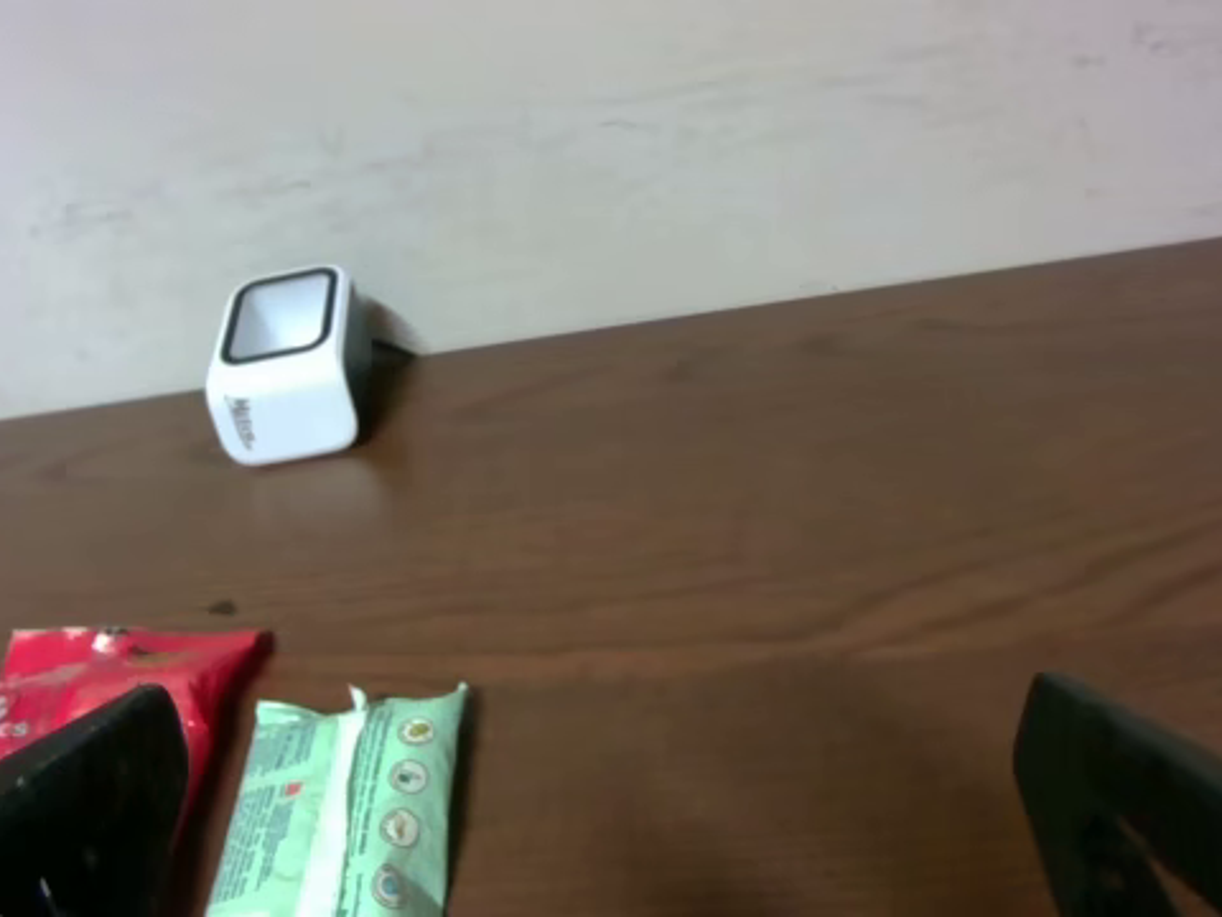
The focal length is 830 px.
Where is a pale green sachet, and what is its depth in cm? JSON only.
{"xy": [337, 829], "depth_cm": 25.3}
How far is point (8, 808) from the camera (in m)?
0.07
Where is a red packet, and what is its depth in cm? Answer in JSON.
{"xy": [72, 666], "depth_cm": 34.2}
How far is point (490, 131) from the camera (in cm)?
54.9
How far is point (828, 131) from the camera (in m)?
0.54
